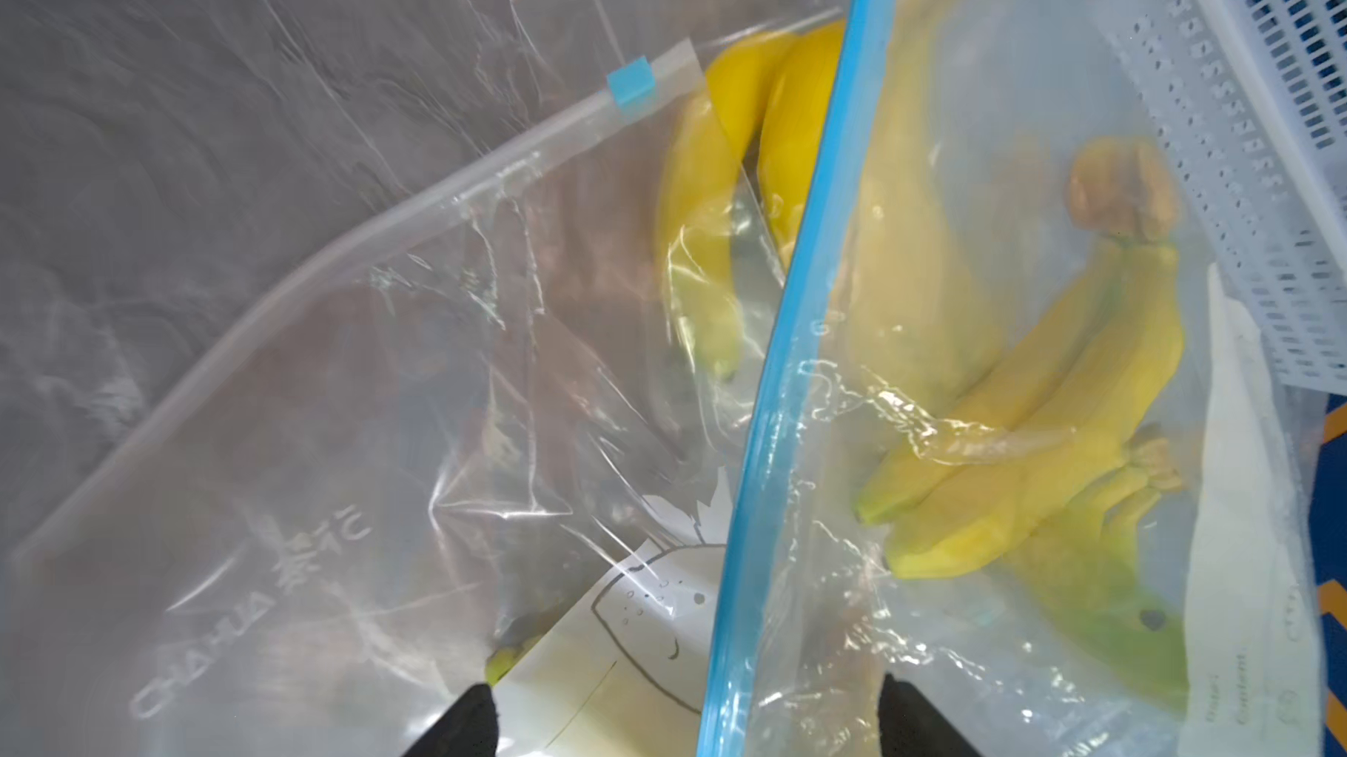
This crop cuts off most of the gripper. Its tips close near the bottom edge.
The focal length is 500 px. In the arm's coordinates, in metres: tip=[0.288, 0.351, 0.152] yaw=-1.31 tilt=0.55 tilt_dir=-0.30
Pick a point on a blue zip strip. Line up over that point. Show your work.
Blue zip strip: pixel (714, 753)
Spot straight below the gripper: (620, 580)
Gap right in the picture ≈ 0.015 m
Gap up in the picture ≈ -0.028 m
Picture right, in the arm's axes = (cos(yaw), sin(yaw)) = (cos(-1.31), sin(-1.31)) = (0.258, -0.966)
Picture up, in the arm's axes = (-sin(yaw), cos(yaw)) = (0.966, 0.258)
Move = gap right × picture right + gap up × picture up = 0.015 × (0.258, -0.966) + (-0.028) × (0.966, 0.258) = (-0.023, -0.022) m
Target = tip + move = (0.288, 0.351) + (-0.023, -0.022) = (0.265, 0.329) m
Length of the move = √((-0.023)² + (-0.022)²) = 0.032 m
Lined up before the move (within 0.02 m)? 0.032 ≥ 0.02, so no
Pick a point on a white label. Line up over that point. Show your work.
White label: pixel (1251, 627)
Spot straight below the gripper: (620, 580)
Gap right in the picture ≈ 0.179 m
Gap up in the picture ≈ -0.005 m
Picture right, in the arm's axes = (cos(yaw), sin(yaw)) = (cos(-1.31), sin(-1.31)) = (0.258, -0.966)
Picture up, in the arm's axes = (-sin(yaw), cos(yaw)) = (0.966, 0.258)
Move = gap right × picture right + gap up × picture up = 0.179 × (0.258, -0.966) + (-0.005) × (0.966, 0.258) = (0.041, -0.174) m
Target = tip + move = (0.288, 0.351) + (0.041, -0.174) = (0.329, 0.177) m
Length of the move = √(0.041² + (-0.174)²) = 0.179 m
Lined up before the move (within 0.02 m)? 0.179 ≥ 0.02, so no
